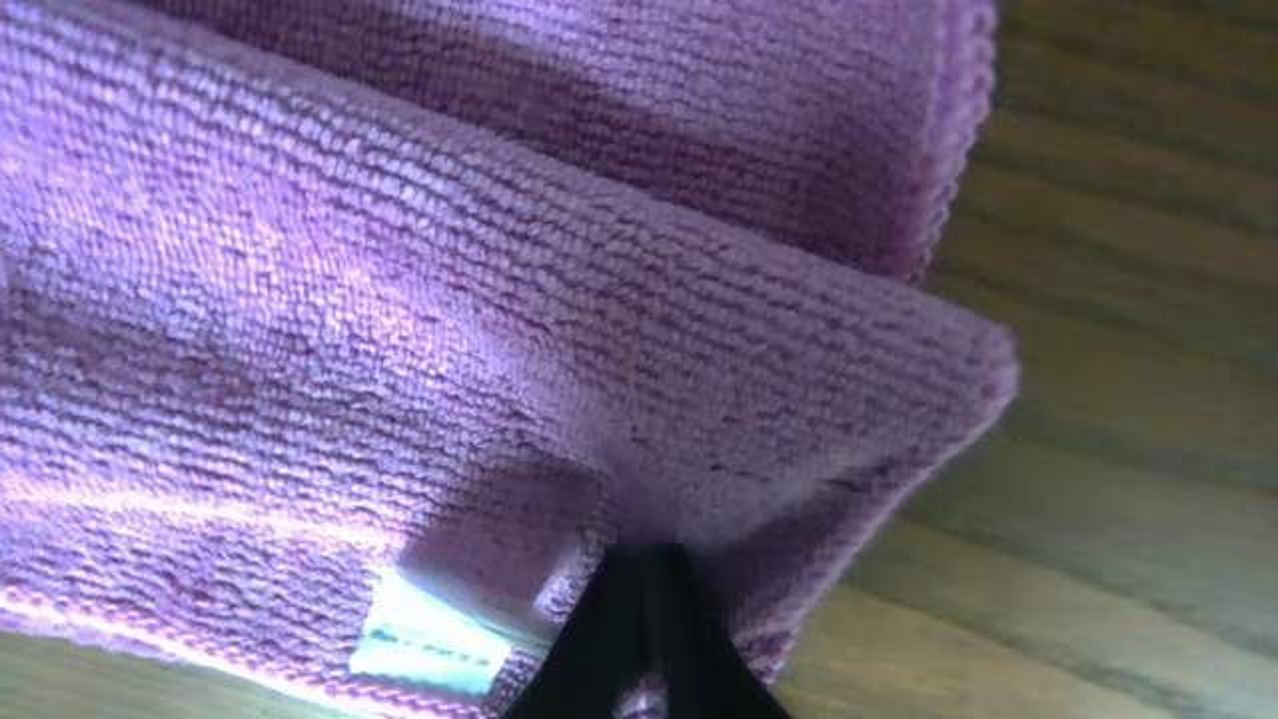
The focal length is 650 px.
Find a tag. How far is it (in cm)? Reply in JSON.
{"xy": [424, 646], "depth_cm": 9.6}
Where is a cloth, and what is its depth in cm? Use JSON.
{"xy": [464, 316], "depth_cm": 8.0}
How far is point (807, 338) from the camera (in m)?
0.074
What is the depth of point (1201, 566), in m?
0.091
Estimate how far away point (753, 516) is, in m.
0.083
